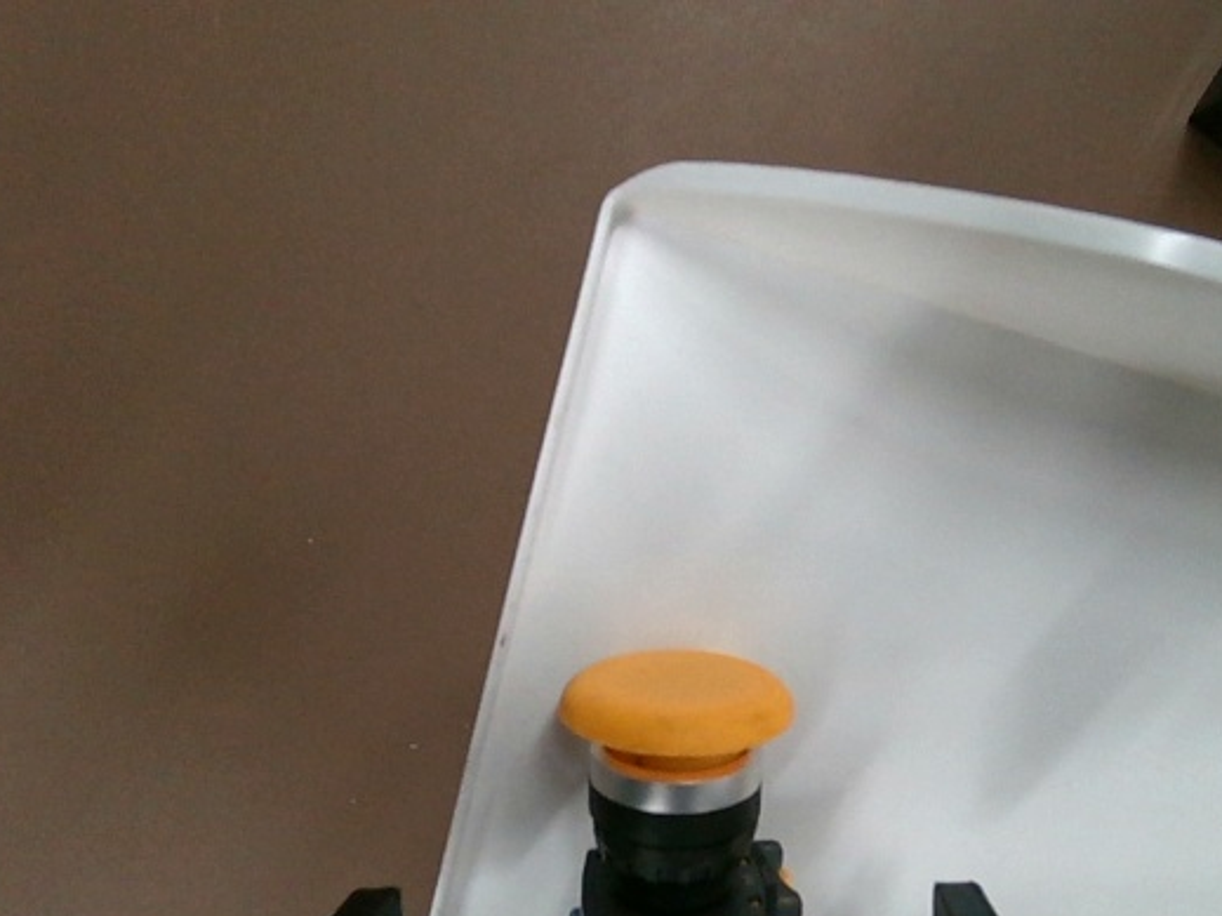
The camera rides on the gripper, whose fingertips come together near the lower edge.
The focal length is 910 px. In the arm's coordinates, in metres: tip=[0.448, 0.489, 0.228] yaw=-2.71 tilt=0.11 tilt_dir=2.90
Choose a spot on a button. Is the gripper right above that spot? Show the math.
Button: pixel (672, 804)
Where the gripper would land: (668, 900)
Offset right in the picture ≈ 0.001 m
Offset up in the picture ≈ 0.026 m
Picture right, in the arm's axes = (cos(yaw), sin(yaw)) = (cos(-2.71), sin(-2.71)) = (-0.908, -0.418)
Picture up, in the arm's axes = (-sin(yaw), cos(yaw)) = (0.418, -0.908)
Move = offset right · picture right + offset up · picture up = 0.001 · (-0.908, -0.418) + 0.026 · (0.418, -0.908) = (0.010, -0.024) m
Goal = tip + move = (0.448, 0.489) + (0.010, -0.024) = (0.458, 0.465) m
Length of the move = √(0.010² + (-0.024)²) = 0.026 m
Lined up (within 0.02 m)? 0.026 ≥ 0.02, so no
